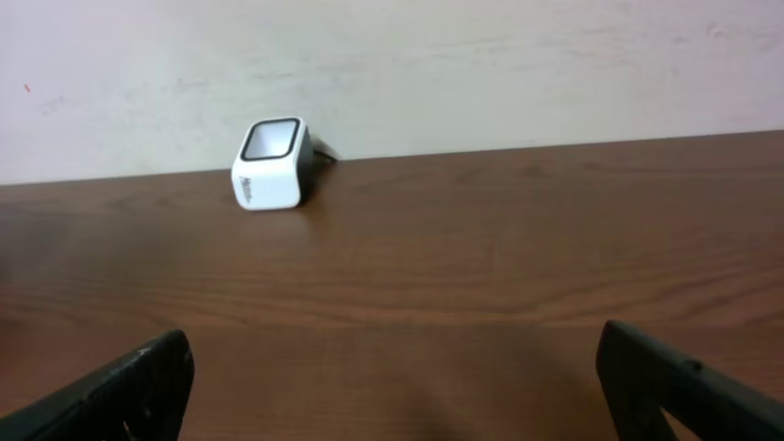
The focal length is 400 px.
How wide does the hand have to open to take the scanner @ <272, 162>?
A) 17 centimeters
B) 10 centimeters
B)

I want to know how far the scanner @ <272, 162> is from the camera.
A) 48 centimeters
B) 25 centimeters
A)

